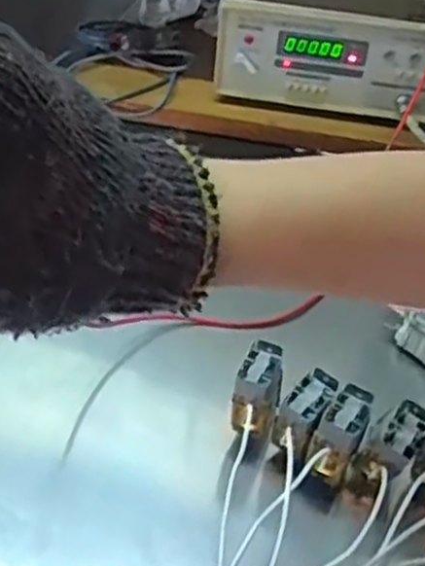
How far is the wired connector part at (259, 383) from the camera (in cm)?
49.0
